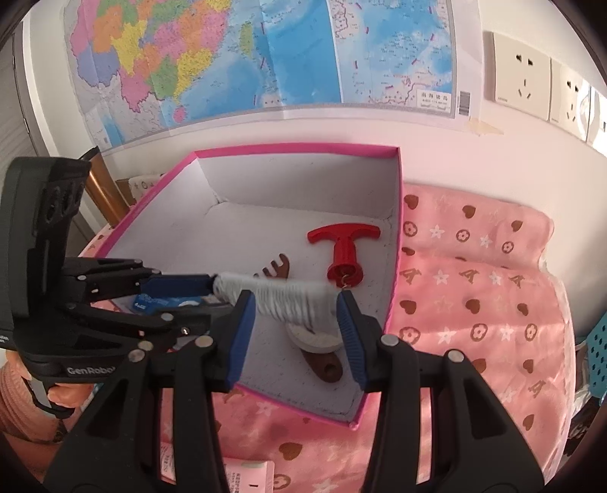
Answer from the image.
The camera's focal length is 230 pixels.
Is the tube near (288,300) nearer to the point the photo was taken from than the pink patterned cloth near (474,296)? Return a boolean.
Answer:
True
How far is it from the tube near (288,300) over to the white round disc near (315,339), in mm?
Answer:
They're about 68 millimeters apart.
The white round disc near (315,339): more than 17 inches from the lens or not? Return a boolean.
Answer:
False
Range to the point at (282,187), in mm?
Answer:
The camera is 311 millimeters from the point at (282,187).
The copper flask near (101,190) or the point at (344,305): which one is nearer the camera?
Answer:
The point at (344,305) is nearer the lens.
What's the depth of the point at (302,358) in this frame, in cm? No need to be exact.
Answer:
The point at (302,358) sits about 19 centimeters away.
